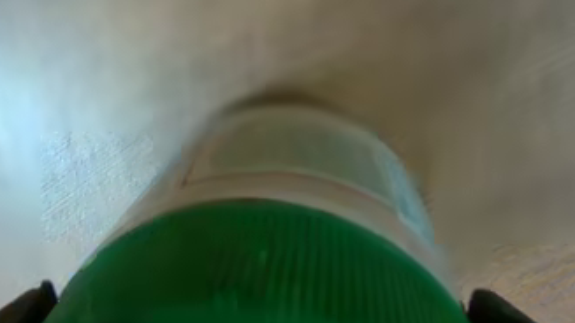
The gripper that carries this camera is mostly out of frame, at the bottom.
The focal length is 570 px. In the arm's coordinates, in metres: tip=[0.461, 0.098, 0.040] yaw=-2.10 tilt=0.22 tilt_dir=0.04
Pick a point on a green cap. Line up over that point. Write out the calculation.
Green cap: at (266, 306)
Where the gripper would land: (285, 196)
Gap right in the picture ≈ 0.005 m, after correcting for the viewing angle (in raw pixels, the point is left of the landing spot)
Gap up in the picture ≈ 0.020 m, after correcting for the viewing angle (in raw pixels, the point is below the landing spot)
Picture right, in the arm's axes = (cos(yaw), sin(yaw)) = (cos(-2.10), sin(-2.10)) = (-0.505, -0.863)
Picture up, in the arm's axes = (-sin(yaw), cos(yaw)) = (0.863, -0.505)
Move = gap right · picture right + gap up · picture up = 0.005 · (-0.505, -0.863) + 0.020 · (0.863, -0.505) = (0.015, -0.014) m
Goal = tip + move = (0.461, 0.098) + (0.015, -0.014) = (0.476, 0.084) m
Distance to move = √(0.015² + (-0.014)²) = 0.021 m
Lined up already (within 0.02 m)? 0.021 ≥ 0.02, so no
